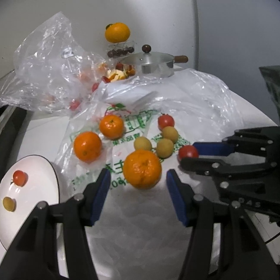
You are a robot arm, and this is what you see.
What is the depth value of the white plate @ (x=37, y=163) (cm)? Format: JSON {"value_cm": 16.7}
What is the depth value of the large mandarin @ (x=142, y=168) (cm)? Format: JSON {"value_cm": 13.5}
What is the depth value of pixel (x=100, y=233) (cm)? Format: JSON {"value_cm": 11.9}
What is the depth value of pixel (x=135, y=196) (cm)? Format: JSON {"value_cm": 15.0}
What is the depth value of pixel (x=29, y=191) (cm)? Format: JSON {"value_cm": 14.9}
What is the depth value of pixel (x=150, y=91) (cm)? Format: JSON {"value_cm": 22.3}
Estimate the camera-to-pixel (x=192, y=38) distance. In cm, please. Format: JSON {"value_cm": 60.5}
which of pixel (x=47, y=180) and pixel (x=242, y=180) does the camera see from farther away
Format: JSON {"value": "pixel (x=47, y=180)"}
